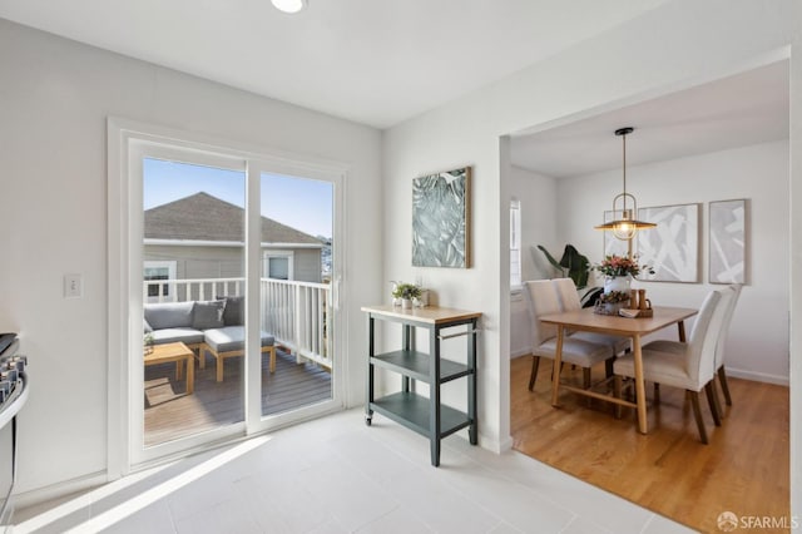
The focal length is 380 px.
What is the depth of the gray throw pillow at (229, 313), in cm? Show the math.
Endpoints: (230, 296), (230, 326)
Actual size ≈ 20.8 cm
Size in pixels = 326 − 296 = 30 px
Depth = focal length × actual size / size in pixels = 380 × 20.8 / 30 = 263.5 cm
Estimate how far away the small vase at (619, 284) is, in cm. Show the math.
Endpoints: (603, 285), (631, 284)
Actual size ≈ 26.3 cm
Size in pixels = √((631 − 603)² + (285 − 284)²) = 28 px
Depth = focal length × actual size / size in pixels = 380 × 26.3 / 28 = 356.9 cm
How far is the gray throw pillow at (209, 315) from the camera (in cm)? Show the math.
Endpoints: (191, 315), (222, 315)
Actual size ≈ 20.7 cm
Size in pixels = 222 − 191 = 31 px
Depth = focal length × actual size / size in pixels = 380 × 20.7 / 31 = 253.7 cm
